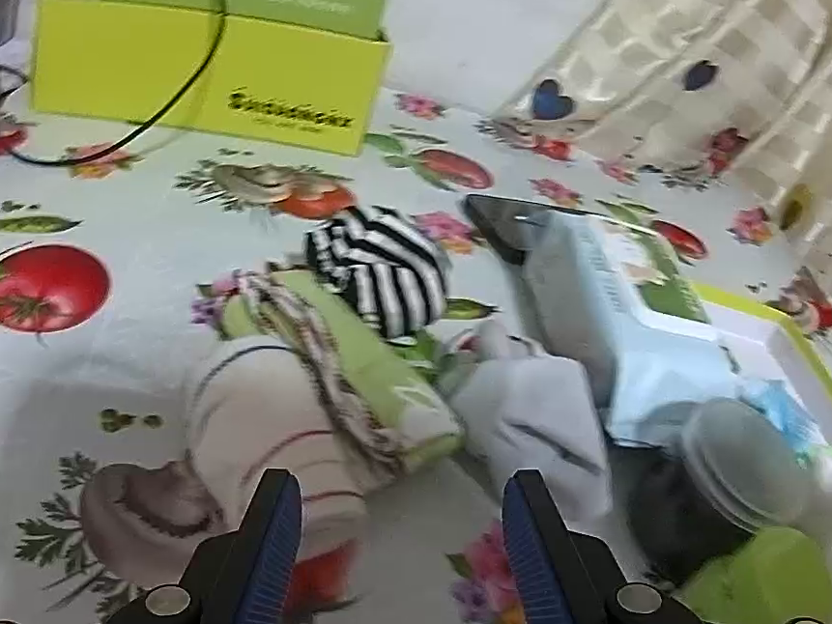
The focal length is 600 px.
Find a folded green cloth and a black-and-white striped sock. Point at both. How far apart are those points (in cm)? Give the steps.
Folded green cloth: pixel (372, 364), depth ≈ 24.2 cm
Black-and-white striped sock: pixel (382, 268), depth ≈ 26.1 cm
Offset in the image plane ≈ 4.2 cm
Depth offset = 26.1 - 24.2 = 1.9 cm
Total distance = √(offset in the image plane² + depth offset²) = √(4.2² + 1.9²) = 4.6 cm
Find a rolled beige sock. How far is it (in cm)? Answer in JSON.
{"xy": [266, 422], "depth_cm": 18.4}
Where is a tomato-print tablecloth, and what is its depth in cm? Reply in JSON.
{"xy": [14, 422], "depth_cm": 19.9}
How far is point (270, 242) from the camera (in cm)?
33.6
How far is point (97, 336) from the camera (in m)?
0.245
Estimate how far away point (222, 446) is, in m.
0.181
